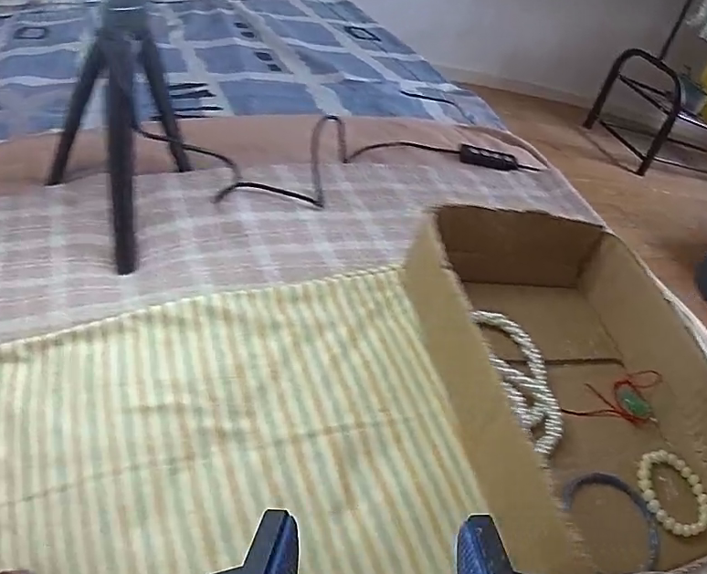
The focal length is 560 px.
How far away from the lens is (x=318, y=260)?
0.398m

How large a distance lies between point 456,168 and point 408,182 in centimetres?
7.2

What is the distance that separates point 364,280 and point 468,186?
204mm

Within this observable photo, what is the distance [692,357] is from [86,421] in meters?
0.373

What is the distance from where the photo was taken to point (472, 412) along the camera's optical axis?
288 millimetres

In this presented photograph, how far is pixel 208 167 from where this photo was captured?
462 millimetres

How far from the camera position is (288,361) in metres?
0.317

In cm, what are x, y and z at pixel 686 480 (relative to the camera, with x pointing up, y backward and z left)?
(-11.8, -30.6, -21.9)

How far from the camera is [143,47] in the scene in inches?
13.41

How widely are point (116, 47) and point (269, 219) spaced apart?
17.3cm

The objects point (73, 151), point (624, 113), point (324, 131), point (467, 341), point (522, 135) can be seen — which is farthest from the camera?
point (624, 113)

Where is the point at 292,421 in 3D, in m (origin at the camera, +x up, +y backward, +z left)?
(-0.070, -0.288, 0.032)

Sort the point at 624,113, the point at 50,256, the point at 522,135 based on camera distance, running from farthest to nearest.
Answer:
the point at 624,113
the point at 522,135
the point at 50,256

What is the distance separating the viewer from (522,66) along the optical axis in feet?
6.282

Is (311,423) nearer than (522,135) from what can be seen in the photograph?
Yes

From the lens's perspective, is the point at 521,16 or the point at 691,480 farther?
the point at 521,16

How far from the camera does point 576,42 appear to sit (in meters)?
1.891

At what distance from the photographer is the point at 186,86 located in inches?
24.75

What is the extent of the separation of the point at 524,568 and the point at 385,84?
675 mm

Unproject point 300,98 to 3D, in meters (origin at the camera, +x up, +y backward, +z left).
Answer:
(0.230, -0.654, 0.064)

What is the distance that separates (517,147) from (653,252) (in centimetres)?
83.1

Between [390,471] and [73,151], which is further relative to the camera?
[73,151]

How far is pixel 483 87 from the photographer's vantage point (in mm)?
1897
